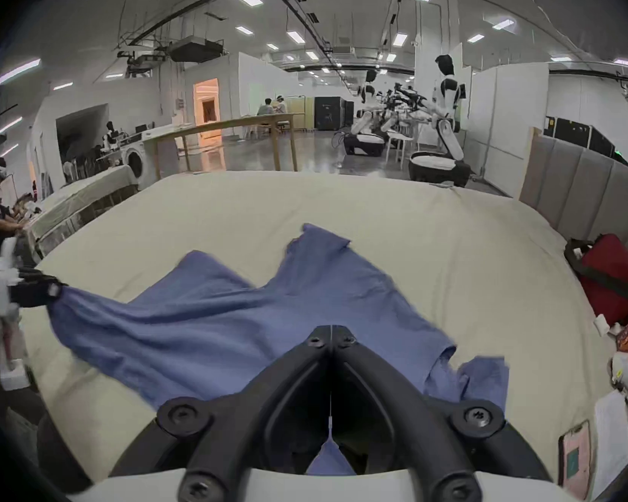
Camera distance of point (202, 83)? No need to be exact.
5.3 metres from the camera.
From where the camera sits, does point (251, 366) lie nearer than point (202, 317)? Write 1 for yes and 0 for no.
1
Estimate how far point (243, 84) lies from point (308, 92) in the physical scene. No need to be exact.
2.5 metres or so.
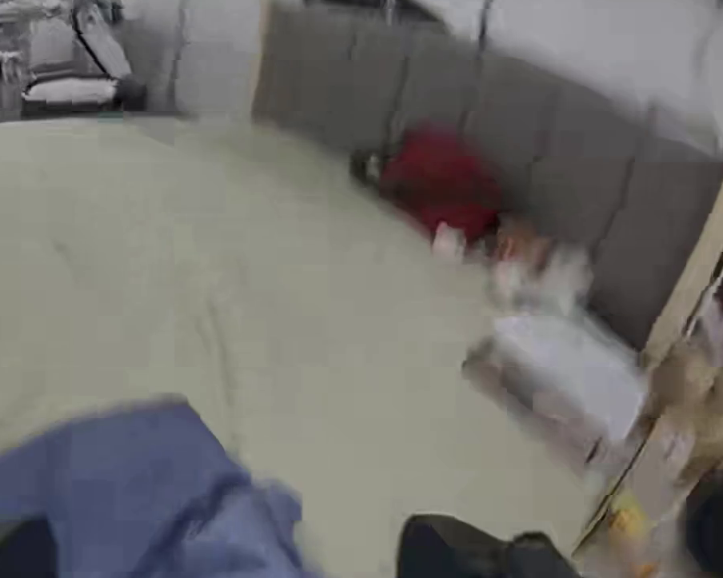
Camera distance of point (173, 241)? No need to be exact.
0.5 metres from the camera.
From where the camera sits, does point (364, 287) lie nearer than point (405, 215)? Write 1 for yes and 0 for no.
1
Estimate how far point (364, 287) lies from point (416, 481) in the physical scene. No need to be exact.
0.3 metres or so.
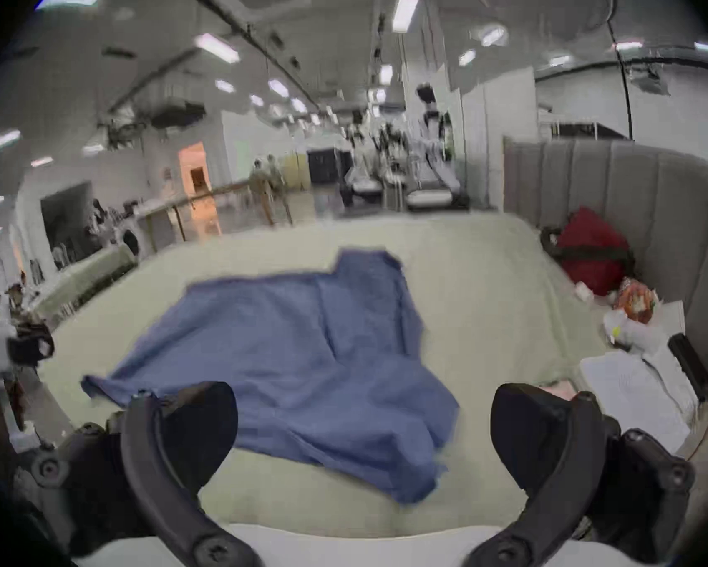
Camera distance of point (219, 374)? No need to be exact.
0.3 metres from the camera.
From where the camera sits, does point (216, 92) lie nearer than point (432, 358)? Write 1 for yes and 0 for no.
0
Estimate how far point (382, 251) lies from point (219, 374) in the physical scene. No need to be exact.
0.4 metres or so.
